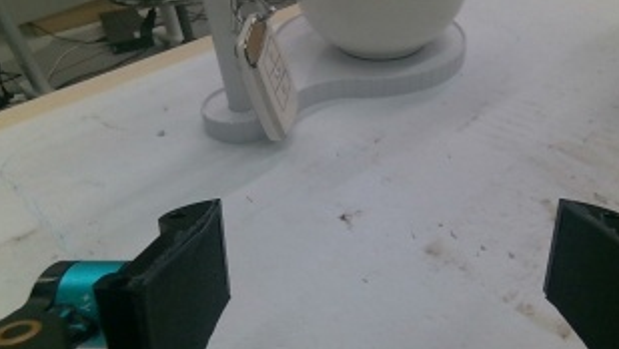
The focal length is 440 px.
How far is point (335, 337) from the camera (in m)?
0.190
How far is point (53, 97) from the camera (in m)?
0.349
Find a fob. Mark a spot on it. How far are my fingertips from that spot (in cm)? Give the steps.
Where the fingertips would meet: at (385, 249), depth: about 11.4 cm
Fob: at (267, 81), depth: about 26.1 cm
Ahead = object depth - fingertip depth = 26.1 - 11.4 = 14.7 cm
Right of the fingertips: about -5.9 cm
Down from the fingertips: about -9.1 cm
Straight-line distance = sqrt(ahead^2 + right^2 + down^2) = sqrt(14.7^2 + (-5.9)^2 + (-9.1)^2) = 18.3 cm
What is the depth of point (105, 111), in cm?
33.2
